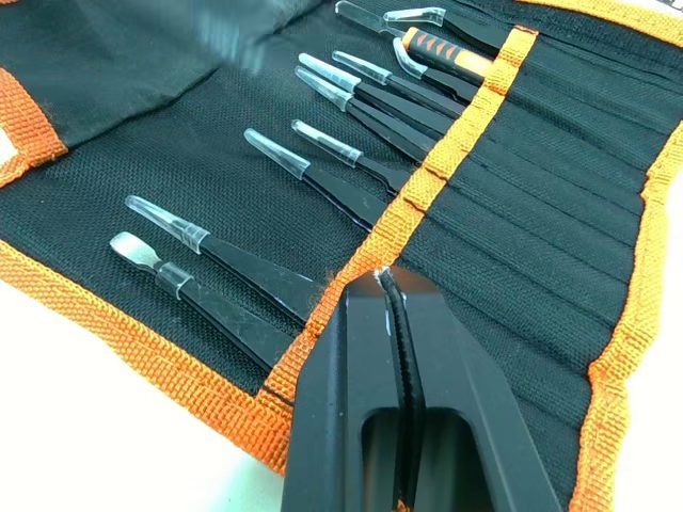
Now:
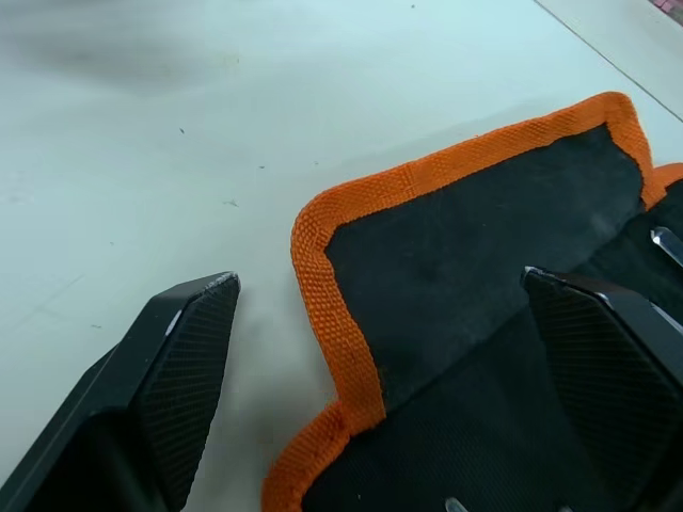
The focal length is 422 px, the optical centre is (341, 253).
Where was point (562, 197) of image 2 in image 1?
out of view
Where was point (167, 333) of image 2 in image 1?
on the gripper
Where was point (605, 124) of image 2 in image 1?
out of view
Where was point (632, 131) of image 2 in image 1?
out of view
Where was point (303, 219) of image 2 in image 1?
out of view
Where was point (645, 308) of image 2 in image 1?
on the gripper
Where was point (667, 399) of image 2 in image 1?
on the gripper
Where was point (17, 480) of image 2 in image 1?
on the gripper
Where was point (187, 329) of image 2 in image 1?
on the gripper
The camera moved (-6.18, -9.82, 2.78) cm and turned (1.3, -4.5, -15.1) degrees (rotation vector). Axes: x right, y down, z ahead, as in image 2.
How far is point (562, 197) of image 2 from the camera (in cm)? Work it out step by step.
In image 1: out of view, so can't triangulate
Depth by eye ≈ 15.7 cm
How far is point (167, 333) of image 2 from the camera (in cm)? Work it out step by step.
In image 1: it moves with the camera, so can't triangulate
Depth by eye ≈ 6.5 cm
